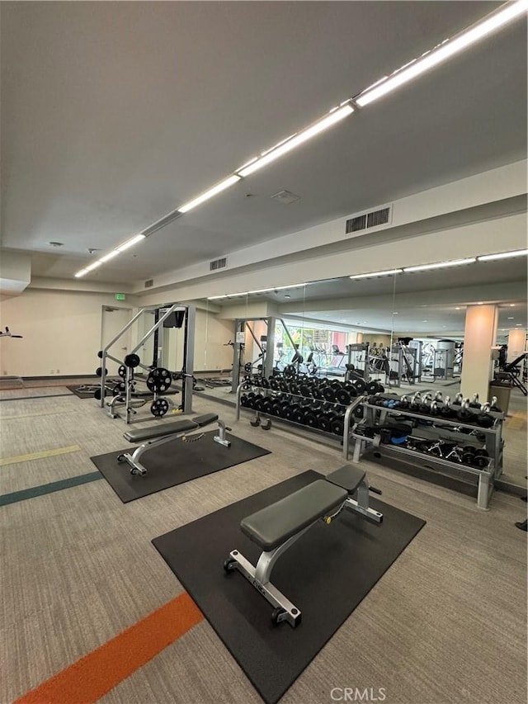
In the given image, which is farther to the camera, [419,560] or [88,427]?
[88,427]

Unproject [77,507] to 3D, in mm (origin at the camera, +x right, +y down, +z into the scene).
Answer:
(-1500, 1245, 2385)

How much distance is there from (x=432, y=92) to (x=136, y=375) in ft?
28.6

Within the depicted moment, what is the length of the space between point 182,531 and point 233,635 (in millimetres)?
860

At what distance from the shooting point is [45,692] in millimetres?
1156

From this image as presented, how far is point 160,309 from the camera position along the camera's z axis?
6.09 metres

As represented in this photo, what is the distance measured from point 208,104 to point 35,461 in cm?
368

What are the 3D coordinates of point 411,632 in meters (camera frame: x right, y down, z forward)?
(0.73, 1.39, 1.48)

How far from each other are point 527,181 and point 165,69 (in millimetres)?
2760

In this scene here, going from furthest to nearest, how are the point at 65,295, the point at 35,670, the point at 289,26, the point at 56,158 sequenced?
the point at 65,295 → the point at 56,158 → the point at 289,26 → the point at 35,670

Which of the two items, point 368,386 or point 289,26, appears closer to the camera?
point 289,26

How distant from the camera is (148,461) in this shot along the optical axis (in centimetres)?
330

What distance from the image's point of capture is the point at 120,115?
83.8 inches

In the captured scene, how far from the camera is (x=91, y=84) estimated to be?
187 centimetres

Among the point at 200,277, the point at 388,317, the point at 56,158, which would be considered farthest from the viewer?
the point at 200,277

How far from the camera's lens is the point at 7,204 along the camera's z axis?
12.0 feet

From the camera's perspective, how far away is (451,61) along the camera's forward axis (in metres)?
1.63

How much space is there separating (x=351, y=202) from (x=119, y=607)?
3.84 m

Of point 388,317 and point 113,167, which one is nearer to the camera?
point 113,167

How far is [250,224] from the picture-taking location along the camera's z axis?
4.09m

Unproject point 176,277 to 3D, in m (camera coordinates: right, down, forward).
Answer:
(-2.15, -1.81, 7.26)

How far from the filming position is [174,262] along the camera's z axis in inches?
255

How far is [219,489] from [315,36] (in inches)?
127
